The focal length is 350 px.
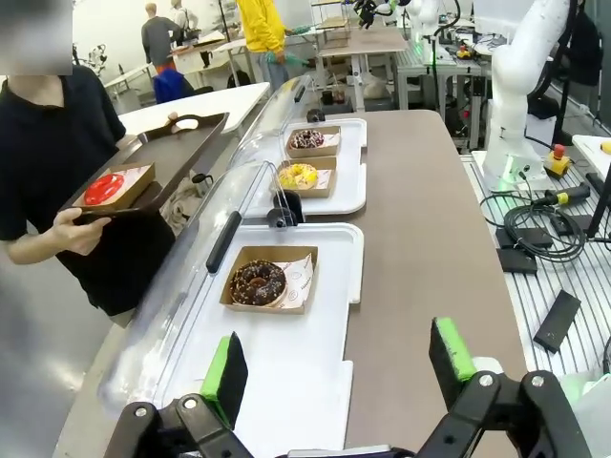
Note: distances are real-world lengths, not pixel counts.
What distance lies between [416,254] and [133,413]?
0.559m

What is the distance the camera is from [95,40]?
352.8 centimetres

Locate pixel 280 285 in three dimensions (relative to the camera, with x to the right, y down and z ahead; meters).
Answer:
(-0.038, 0.083, 0.546)

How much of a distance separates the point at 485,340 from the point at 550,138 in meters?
2.143

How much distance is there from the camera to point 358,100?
2.368m

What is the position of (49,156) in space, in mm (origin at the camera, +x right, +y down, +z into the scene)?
(-505, -154, 541)

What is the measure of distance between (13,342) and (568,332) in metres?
2.888

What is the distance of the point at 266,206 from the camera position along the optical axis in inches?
28.55

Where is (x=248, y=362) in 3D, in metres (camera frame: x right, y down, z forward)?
(-0.080, 0.185, 0.471)

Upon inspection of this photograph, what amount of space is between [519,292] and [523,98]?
516 mm

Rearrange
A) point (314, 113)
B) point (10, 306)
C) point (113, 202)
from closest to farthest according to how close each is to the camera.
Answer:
point (113, 202) < point (314, 113) < point (10, 306)

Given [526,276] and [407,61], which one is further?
[407,61]

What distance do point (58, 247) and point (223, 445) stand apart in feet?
1.999

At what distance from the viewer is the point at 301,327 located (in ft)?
1.654

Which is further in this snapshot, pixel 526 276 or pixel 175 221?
pixel 175 221

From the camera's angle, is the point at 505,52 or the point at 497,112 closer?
the point at 505,52

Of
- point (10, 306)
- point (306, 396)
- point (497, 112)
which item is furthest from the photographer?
point (10, 306)

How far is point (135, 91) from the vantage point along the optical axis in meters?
3.899

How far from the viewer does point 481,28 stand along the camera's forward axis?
2.008 m

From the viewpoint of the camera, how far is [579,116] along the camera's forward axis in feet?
9.102

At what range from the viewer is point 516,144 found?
0.843 meters

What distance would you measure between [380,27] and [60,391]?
3.620 meters

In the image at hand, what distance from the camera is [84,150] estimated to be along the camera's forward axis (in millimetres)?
629
